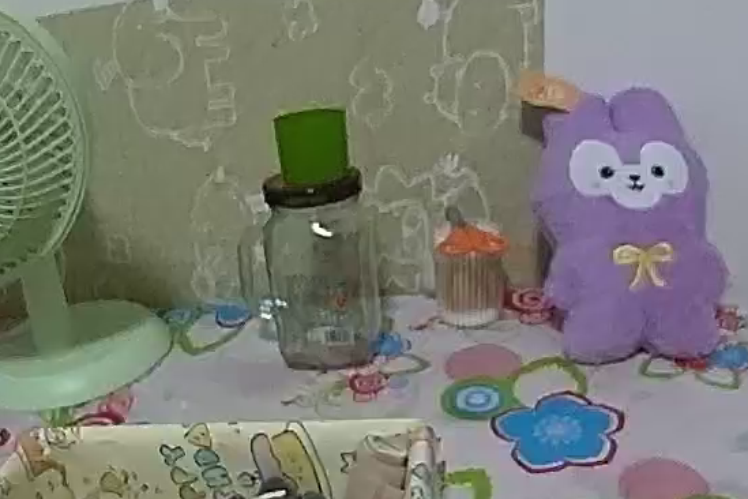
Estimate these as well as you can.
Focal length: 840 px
Pushing the purple plush toy from its left side in the image, would it travel toward the edge or the middle of the photo?
the edge
Reading the picture like a line of English text, which of the green lid or the purple plush toy would you reach first?
the green lid
